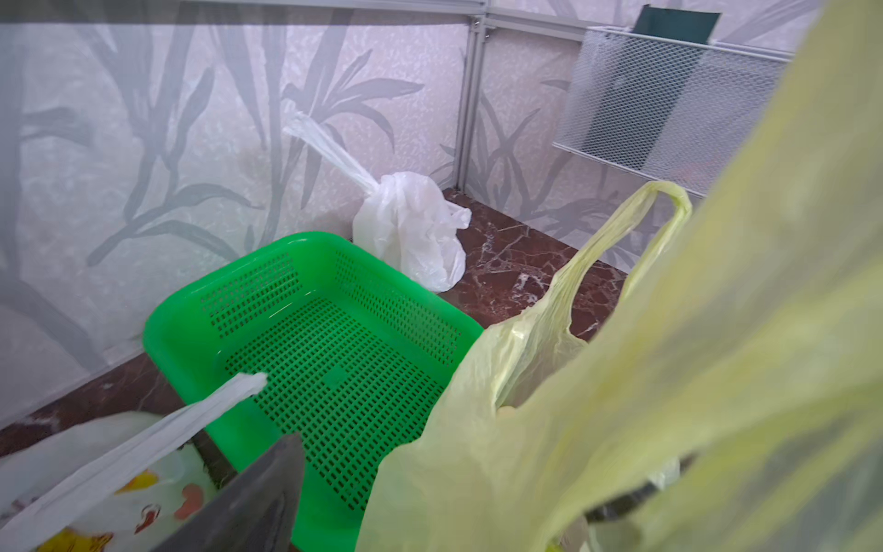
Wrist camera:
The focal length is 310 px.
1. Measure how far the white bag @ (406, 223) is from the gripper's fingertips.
15.7 in
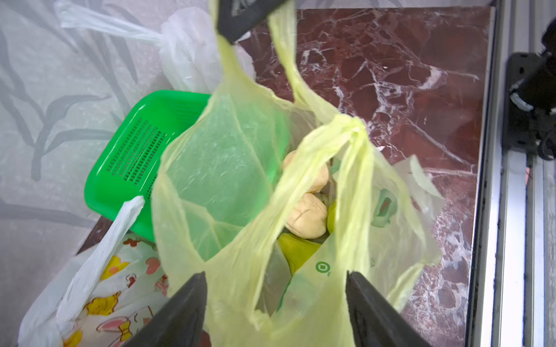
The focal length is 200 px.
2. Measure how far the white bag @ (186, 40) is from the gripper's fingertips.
17.7 in
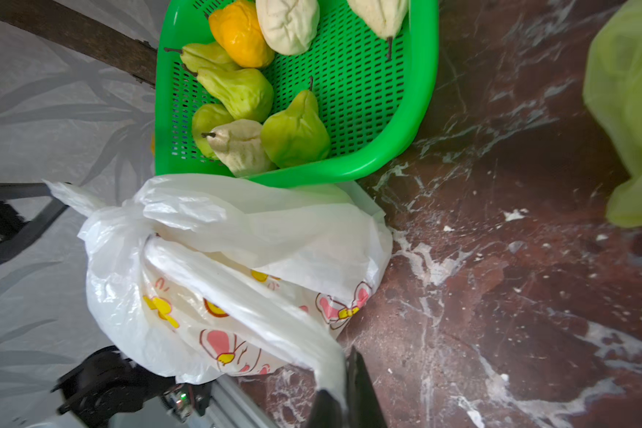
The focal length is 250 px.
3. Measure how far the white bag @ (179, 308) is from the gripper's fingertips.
4.4 in
